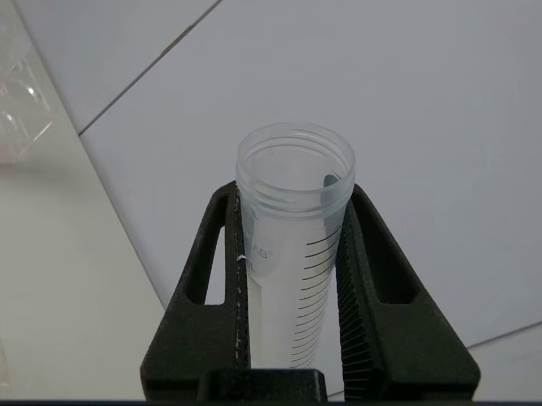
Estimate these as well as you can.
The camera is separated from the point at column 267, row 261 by 15.7 centimetres.
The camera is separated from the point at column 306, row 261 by 15.6 centimetres.
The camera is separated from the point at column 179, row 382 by 9.1 centimetres.
